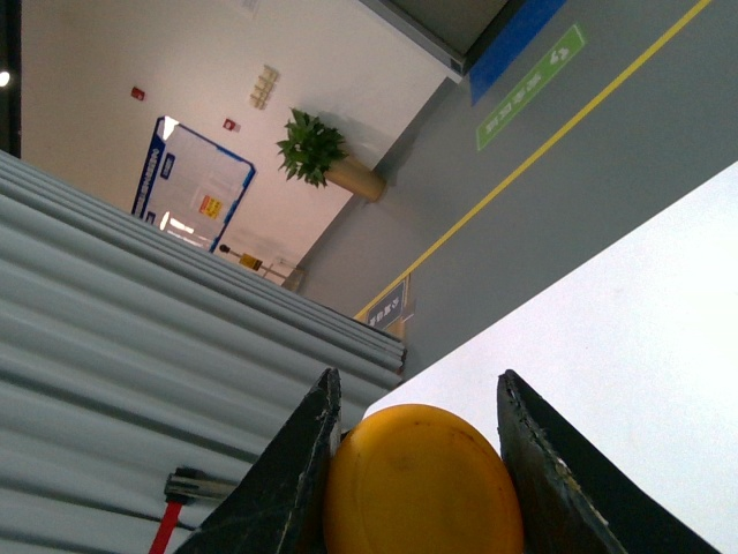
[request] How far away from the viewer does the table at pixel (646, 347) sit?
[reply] Depth: 0.414m.
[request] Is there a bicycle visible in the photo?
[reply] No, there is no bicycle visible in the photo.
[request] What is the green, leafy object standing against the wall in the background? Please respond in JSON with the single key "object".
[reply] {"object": "potted plant"}
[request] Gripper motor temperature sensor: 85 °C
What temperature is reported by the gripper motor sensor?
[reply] 85 °C
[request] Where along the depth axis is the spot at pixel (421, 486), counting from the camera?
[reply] Its depth is about 0.076m.
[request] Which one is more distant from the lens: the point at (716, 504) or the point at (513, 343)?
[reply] That would be the point at (513, 343).
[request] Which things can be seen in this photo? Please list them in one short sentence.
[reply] The photo shows a rounded orange object between dark gripper fingers, a white surface, a grey ribbed panel, a potted plant, a blue-framed board on a wall, and a grey floor with a yellow line.
